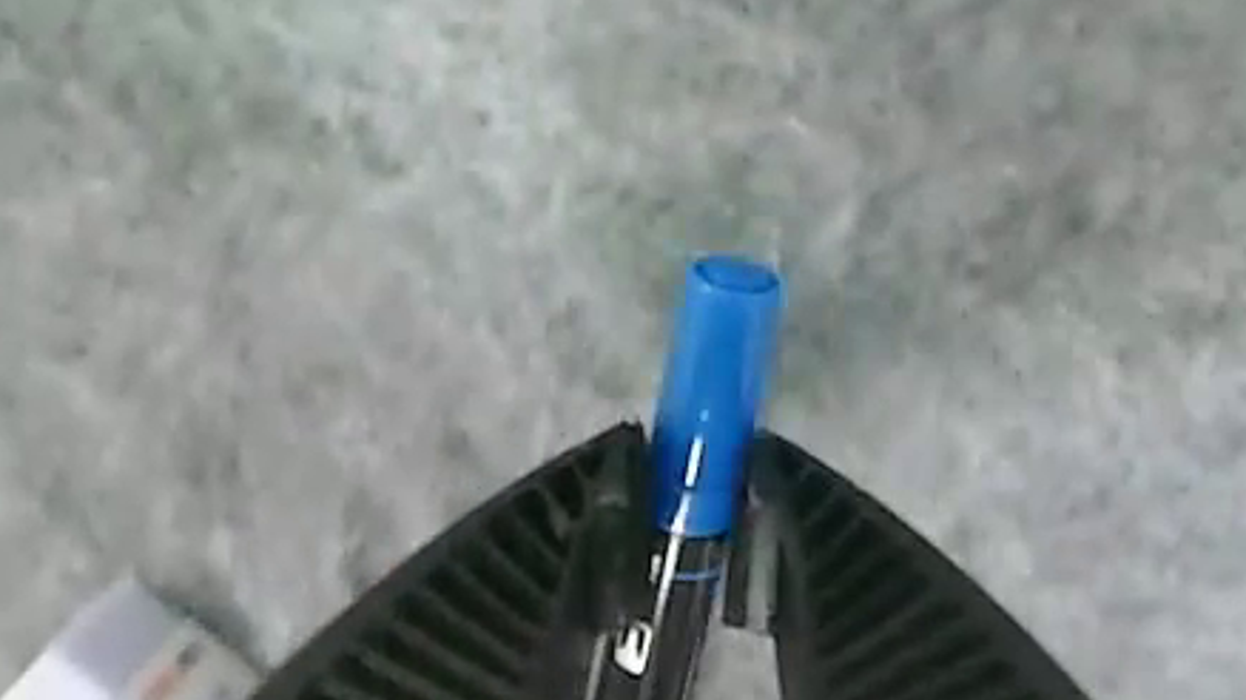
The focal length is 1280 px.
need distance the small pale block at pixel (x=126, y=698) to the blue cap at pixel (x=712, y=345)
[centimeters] 7.8 centimeters
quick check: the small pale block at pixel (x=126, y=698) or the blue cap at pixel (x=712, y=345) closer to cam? the blue cap
